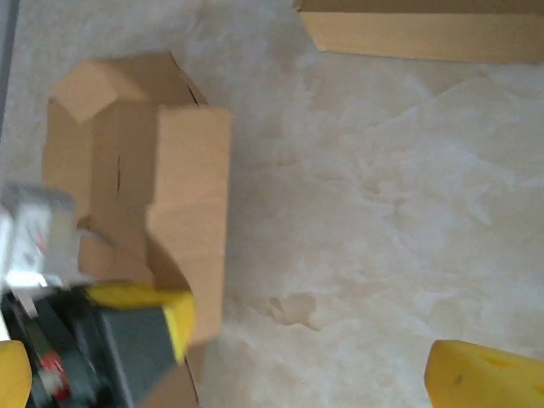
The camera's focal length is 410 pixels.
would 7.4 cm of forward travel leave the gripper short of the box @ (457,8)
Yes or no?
yes
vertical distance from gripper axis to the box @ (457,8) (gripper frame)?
7.5 cm up
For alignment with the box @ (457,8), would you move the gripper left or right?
right
